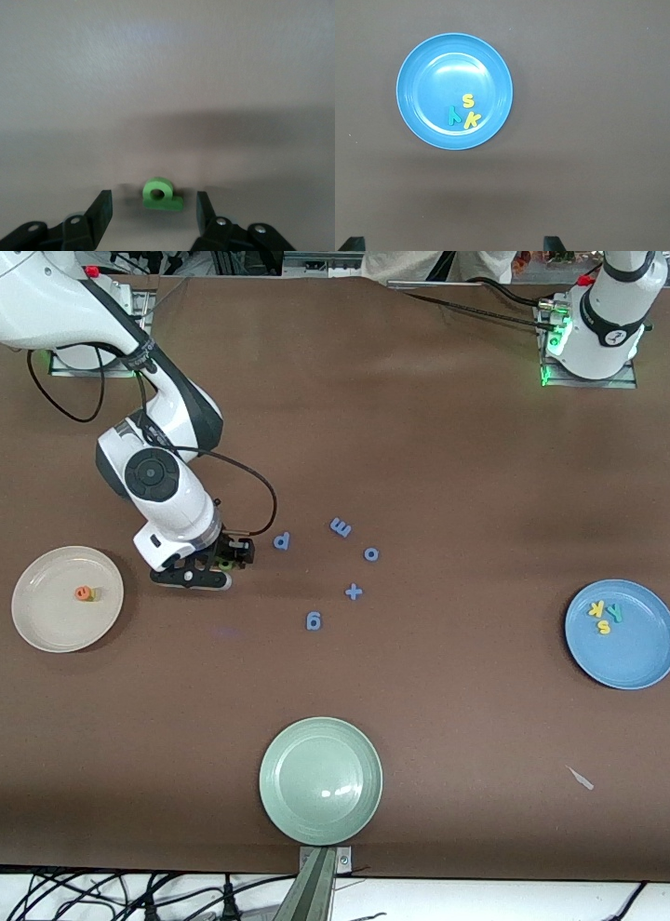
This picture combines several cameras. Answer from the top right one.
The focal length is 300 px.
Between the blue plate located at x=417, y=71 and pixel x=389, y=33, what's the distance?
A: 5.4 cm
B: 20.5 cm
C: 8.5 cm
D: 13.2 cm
C
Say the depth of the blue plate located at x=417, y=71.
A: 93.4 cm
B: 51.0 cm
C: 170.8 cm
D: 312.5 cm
B
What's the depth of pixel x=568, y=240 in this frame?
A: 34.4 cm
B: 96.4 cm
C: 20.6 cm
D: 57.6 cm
D
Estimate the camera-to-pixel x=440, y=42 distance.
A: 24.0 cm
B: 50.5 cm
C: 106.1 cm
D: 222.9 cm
B
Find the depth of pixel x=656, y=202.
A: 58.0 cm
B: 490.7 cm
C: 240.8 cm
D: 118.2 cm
A
